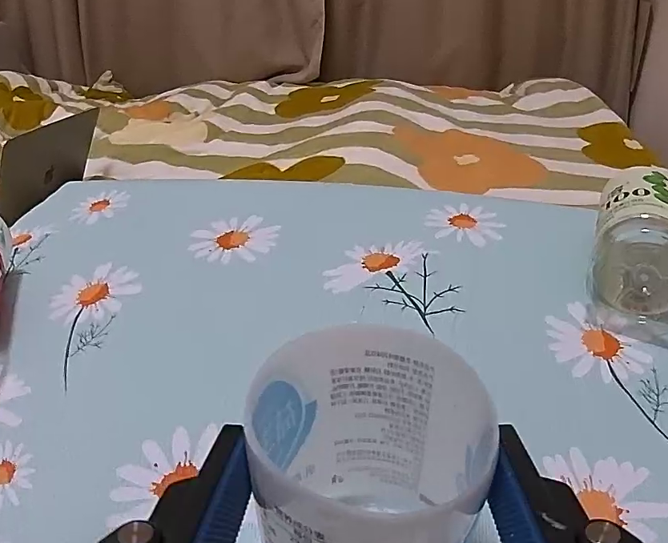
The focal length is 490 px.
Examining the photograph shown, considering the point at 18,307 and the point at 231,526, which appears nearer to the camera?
the point at 231,526

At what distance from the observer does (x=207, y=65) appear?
1.489m

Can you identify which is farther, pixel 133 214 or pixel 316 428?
pixel 133 214

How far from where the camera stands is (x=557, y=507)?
7.7cm

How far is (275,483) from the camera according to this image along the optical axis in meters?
0.093

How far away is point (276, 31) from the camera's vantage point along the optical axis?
1.381 m

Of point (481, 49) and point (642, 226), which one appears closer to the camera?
point (642, 226)

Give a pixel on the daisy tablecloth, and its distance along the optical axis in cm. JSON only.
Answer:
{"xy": [283, 265], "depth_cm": 29.2}

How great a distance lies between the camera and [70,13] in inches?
55.06

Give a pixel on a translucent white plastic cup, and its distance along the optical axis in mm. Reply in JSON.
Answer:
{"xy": [372, 489], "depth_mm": 152}

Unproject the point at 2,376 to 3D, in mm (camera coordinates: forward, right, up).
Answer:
(219, -181, -52)

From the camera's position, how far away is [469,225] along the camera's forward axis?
32.5 cm

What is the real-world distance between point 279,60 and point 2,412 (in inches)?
56.04

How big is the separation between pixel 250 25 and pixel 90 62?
26.34 inches

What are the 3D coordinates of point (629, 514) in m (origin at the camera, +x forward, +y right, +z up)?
(0.146, 0.112, -0.091)

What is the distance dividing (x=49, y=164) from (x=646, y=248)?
89.1 cm

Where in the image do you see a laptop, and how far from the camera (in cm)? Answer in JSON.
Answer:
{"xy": [47, 173], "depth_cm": 78.4}

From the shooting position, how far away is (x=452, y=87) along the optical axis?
52.87 inches

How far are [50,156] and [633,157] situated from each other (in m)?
1.136

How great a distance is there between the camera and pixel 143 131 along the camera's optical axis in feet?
3.441
